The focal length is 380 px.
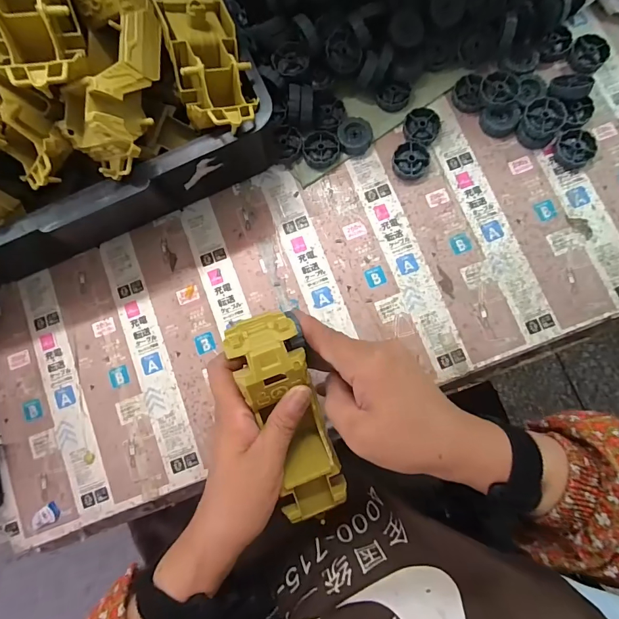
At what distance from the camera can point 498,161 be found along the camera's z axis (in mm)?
411

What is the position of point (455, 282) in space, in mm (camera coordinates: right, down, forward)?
(151, -28, 395)

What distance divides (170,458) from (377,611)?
9.19 inches

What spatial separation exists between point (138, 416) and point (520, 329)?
397 mm

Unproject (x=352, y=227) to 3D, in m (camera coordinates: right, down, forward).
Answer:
(0.046, -0.088, 0.410)

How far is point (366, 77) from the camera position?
39.9 cm

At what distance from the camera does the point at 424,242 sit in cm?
40.3

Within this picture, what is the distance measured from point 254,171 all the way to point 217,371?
9.24 inches

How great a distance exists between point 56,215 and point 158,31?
0.17 metres

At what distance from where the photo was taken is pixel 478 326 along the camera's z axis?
15.26 inches

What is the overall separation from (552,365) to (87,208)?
3.598ft

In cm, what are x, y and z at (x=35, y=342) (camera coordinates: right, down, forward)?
(-29.3, 3.5, 40.8)

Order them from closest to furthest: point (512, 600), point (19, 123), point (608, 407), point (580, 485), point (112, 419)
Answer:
1. point (512, 600)
2. point (580, 485)
3. point (19, 123)
4. point (112, 419)
5. point (608, 407)

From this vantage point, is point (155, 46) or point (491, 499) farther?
point (155, 46)

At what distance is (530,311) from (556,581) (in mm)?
243

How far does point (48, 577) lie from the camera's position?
115.3 cm

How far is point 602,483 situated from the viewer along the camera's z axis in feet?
0.81

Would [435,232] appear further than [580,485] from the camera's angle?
Yes

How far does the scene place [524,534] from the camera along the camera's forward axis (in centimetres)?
29.8

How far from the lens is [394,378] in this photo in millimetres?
246

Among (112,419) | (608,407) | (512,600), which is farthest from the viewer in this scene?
(608,407)

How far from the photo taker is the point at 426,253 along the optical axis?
40.1 cm

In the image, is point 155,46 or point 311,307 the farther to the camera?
point 311,307
